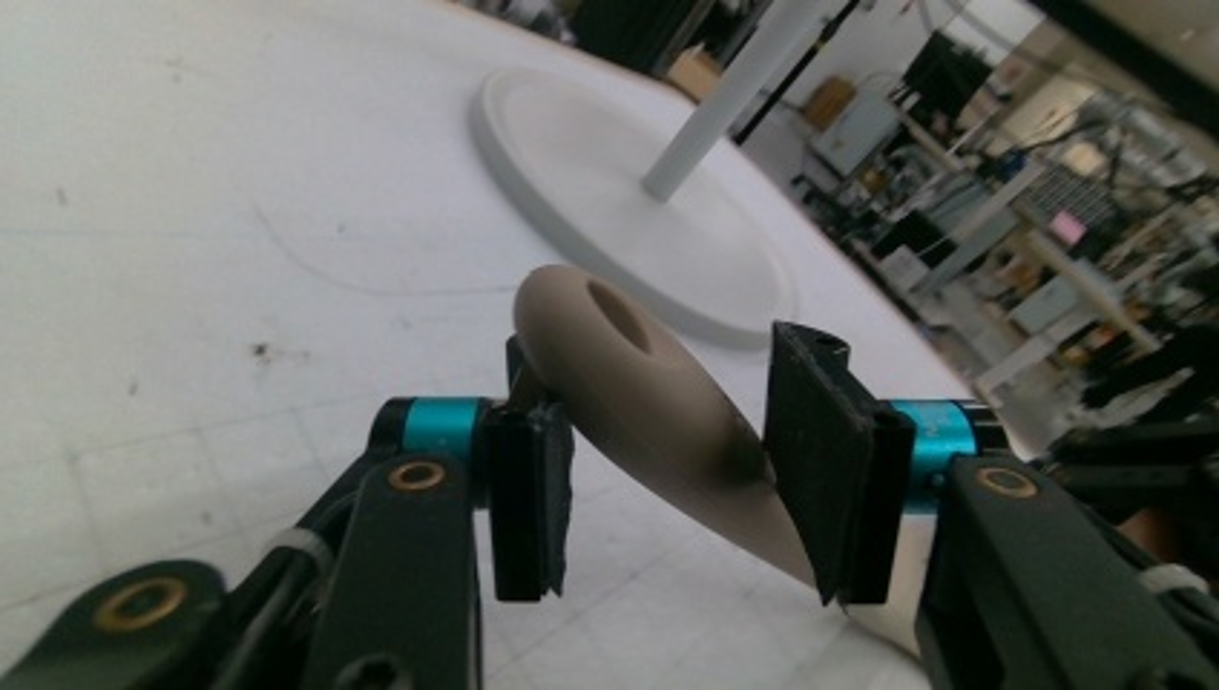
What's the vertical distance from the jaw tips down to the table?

6.5cm

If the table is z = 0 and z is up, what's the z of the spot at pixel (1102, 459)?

7.3cm

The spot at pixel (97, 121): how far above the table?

0.0cm

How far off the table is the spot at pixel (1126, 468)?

7.7cm

